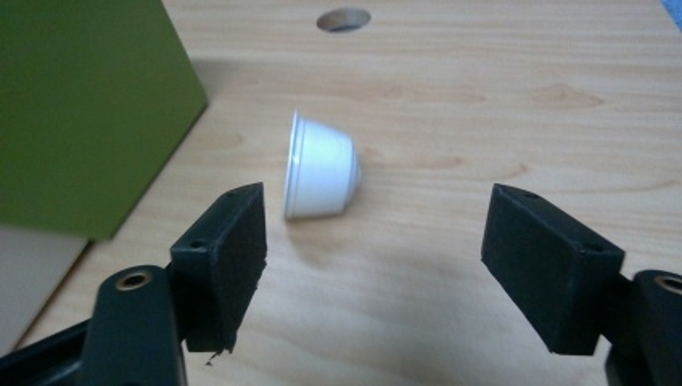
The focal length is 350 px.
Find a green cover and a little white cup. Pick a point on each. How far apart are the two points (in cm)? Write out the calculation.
Green cover: pixel (103, 95), depth ≈ 17.0 cm
Little white cup: pixel (322, 169), depth ≈ 16.2 cm
Difference in the image plane ≈ 11.4 cm
Depth difference = 17.0 − 16.2 = 0.8 cm
Straight-line distance = √(difference in the image plane² + depth difference²) = √(11.4² + 0.8²) = 11.4 cm
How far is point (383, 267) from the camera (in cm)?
15.7
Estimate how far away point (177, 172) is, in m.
0.212
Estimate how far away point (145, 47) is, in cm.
19.2
